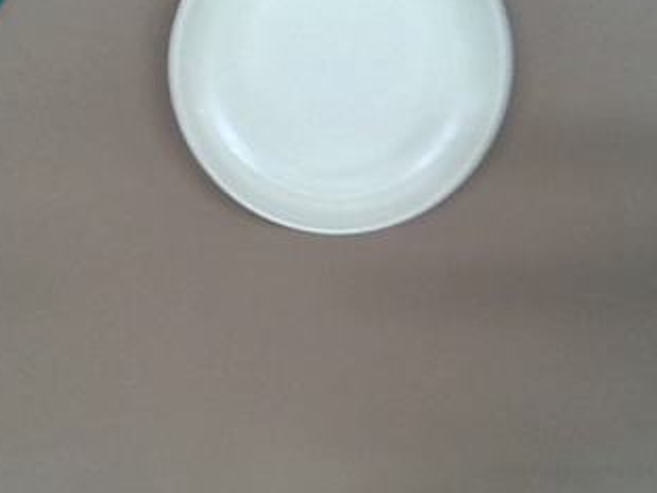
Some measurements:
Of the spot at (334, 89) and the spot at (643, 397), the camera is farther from the spot at (643, 397).
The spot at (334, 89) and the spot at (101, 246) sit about 18.5 cm from each other.
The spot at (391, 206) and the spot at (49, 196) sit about 22.1 cm from each other.
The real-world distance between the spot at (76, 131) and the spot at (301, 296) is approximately 18.2 cm.
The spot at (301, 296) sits 55.0 cm from the camera.
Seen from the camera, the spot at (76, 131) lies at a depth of 50.6 cm.
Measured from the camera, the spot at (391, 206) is 51.3 cm away.
